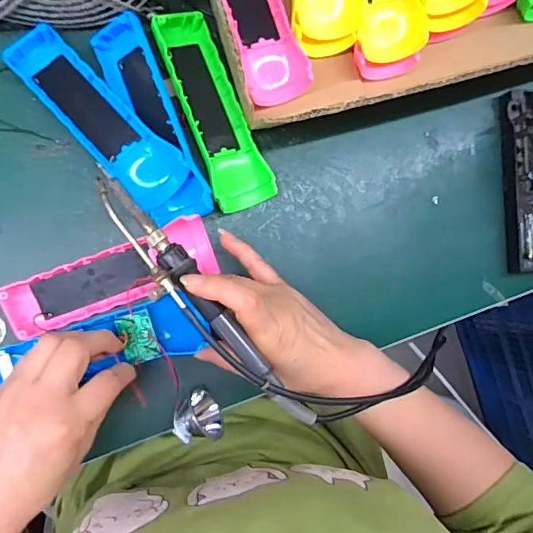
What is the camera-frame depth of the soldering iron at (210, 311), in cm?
28.5
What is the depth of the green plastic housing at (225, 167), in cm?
36.3
